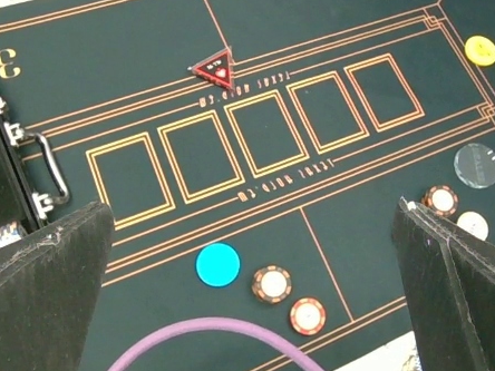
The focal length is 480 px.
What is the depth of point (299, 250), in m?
0.590
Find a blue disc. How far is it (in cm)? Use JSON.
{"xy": [216, 262], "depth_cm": 56.6}
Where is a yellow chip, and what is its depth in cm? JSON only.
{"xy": [479, 46], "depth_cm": 74.2}
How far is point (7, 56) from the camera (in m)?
0.631
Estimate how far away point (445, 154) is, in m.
0.668
